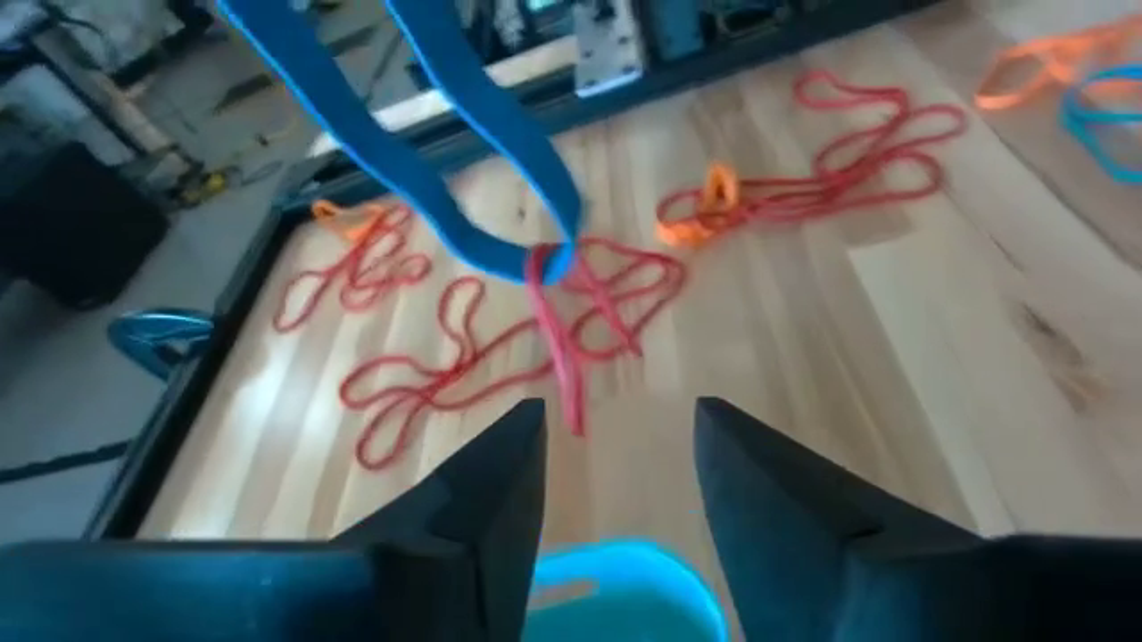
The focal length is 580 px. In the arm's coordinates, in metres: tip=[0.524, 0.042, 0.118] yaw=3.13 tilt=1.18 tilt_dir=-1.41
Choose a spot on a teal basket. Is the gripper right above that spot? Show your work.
Teal basket: pixel (648, 603)
Where the gripper would land: (751, 632)
Offset right in the picture ~ -0.024 m
Offset up in the picture ~ 0.001 m
Picture right, in the arm's axes = (cos(yaw), sin(yaw)) = (cos(3.13), sin(3.13)) = (-1.000, 0.012)
Picture up, in the arm's axes = (-sin(yaw), cos(yaw)) = (-0.012, -1.000)
Move = offset right * picture right + offset up * picture up = -0.024 * (-1.000, 0.012) + 0.001 * (-0.012, -1.000) = (0.024, -0.001) m
New position = tip + move = (0.524, 0.042) + (0.024, -0.001) = (0.548, 0.041) m
Length of the move = sqrt(0.024**2 + (-0.001)**2) = 0.024 m
Lined up (within 0.02 m)? 0.024 >= 0.02, so no
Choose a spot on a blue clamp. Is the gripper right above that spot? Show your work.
Blue clamp: pixel (282, 38)
Where the gripper would land: (751, 632)
Offset right in the picture ~ -0.057 m
Offset up in the picture ~ 0.081 m
Picture right, in the arm's axes = (cos(yaw), sin(yaw)) = (cos(3.13), sin(3.13)) = (-1.000, 0.012)
Picture up, in the arm's axes = (-sin(yaw), cos(yaw)) = (-0.012, -1.000)
Move = offset right * picture right + offset up * picture up = -0.057 * (-1.000, 0.012) + 0.081 * (-0.012, -1.000) = (0.056, -0.082) m
New position = tip + move = (0.524, 0.042) + (0.056, -0.082) = (0.580, -0.040) m
Length of the move = sqrt(0.056**2 + (-0.082)**2) = 0.099 m
Lined up (within 0.02 m)? 0.099 >= 0.02, so no
